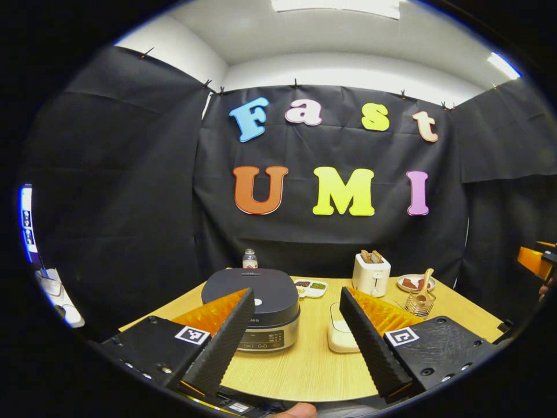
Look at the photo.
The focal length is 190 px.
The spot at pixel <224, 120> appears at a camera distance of 105 cm.
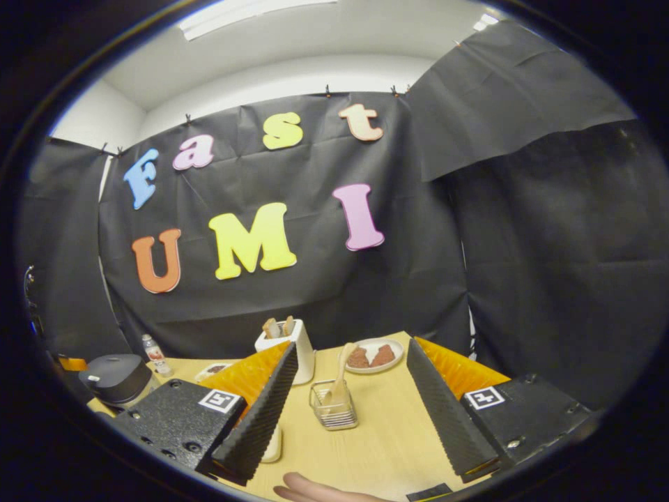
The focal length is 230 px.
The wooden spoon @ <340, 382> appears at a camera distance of 35 cm.
